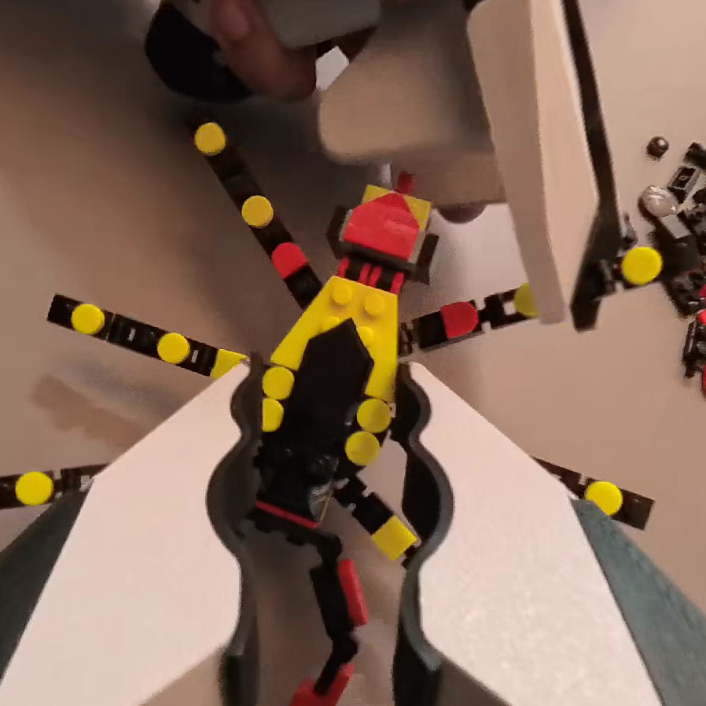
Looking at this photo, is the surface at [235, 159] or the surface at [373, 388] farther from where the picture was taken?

Probably the surface at [235, 159].

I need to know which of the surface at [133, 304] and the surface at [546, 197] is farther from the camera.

The surface at [133, 304] is further away.

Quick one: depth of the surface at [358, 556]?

Maybe 180 millimeters.

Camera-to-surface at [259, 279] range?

212 millimeters or so.

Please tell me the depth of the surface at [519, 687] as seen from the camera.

It's roughly 64 millimeters from the lens.

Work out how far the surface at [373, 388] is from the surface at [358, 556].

~61 millimeters

